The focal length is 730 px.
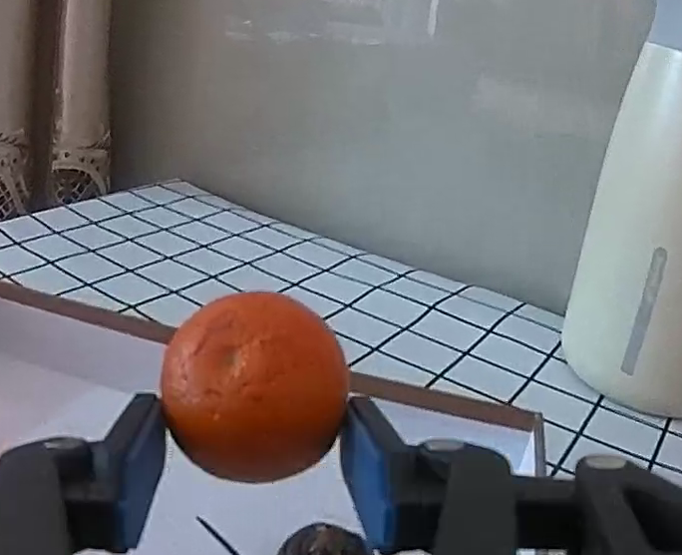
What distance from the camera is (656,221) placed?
40.5 centimetres

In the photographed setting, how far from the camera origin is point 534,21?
0.532m

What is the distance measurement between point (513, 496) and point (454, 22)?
538 millimetres

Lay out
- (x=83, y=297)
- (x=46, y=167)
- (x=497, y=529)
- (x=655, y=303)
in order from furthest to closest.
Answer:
(x=46, y=167) > (x=83, y=297) > (x=655, y=303) > (x=497, y=529)

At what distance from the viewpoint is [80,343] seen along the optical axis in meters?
0.380

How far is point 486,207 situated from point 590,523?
0.523m

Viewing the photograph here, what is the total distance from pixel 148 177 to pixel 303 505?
0.553 m

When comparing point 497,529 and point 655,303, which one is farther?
point 655,303

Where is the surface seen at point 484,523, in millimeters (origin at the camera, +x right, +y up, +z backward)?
(16, -28, -80)

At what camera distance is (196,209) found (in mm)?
684

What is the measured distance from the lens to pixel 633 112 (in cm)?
41.8

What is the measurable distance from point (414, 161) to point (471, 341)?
0.183 m

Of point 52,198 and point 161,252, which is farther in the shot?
point 52,198

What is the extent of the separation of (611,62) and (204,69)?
40.2 centimetres

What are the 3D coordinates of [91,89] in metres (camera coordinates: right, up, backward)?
(-0.257, 0.195, -0.724)

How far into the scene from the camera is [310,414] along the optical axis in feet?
0.444

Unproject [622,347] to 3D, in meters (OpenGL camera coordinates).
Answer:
(0.172, -0.044, -0.430)

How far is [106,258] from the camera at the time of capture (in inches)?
21.67

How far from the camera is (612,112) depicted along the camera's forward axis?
1.696ft

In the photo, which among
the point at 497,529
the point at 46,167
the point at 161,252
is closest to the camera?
the point at 497,529

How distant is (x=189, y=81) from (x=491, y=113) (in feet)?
1.063

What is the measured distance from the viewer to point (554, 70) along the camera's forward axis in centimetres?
53.4

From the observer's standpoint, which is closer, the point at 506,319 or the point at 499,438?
the point at 499,438
